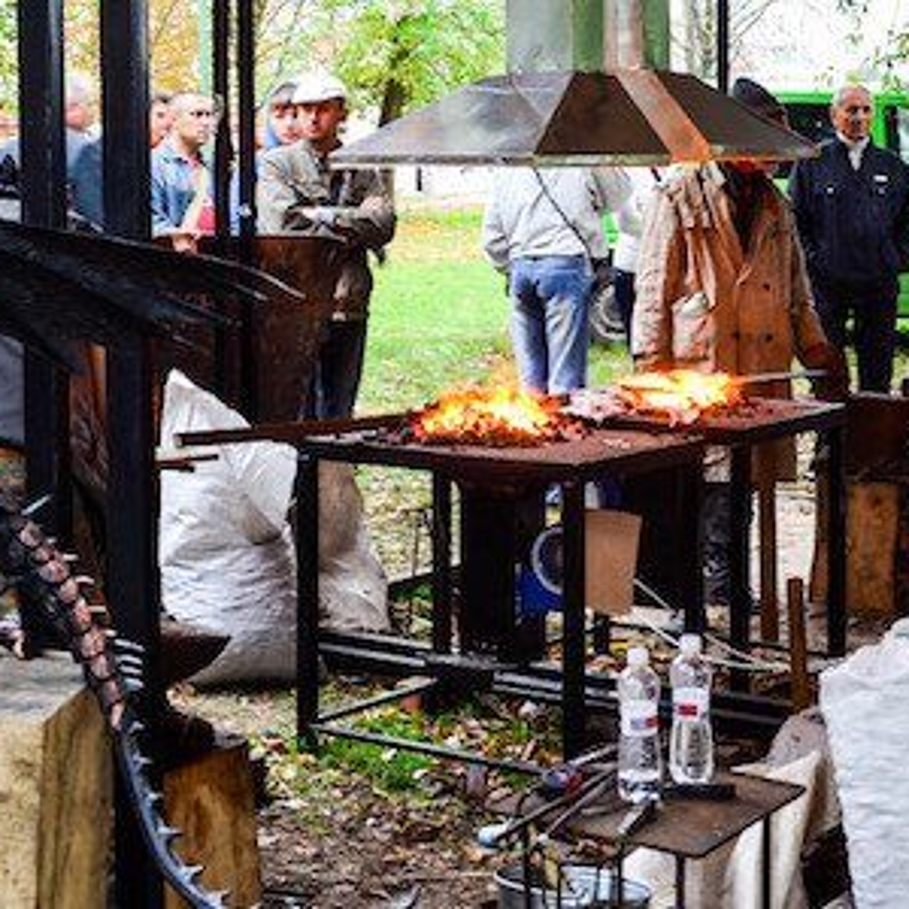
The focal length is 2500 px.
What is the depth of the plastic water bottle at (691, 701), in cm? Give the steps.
Opposite edges: (692, 632), (691, 788)
True span ≈ 32.7 cm
Apparent span = sqrt((692 - 691)^2 + (788 - 632)^2) = 156 px
Distance = focal length * true span / apparent span = 2500 * 32.7 / 156 = 524.0 cm
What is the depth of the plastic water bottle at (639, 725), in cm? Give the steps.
Opposite edges: (637, 645), (639, 803)
True span ≈ 32.2 cm
Apparent span = sqrt((639 - 637)^2 + (803 - 645)^2) = 158 px
Distance = focal length * true span / apparent span = 2500 * 32.2 / 158 = 509.5 cm
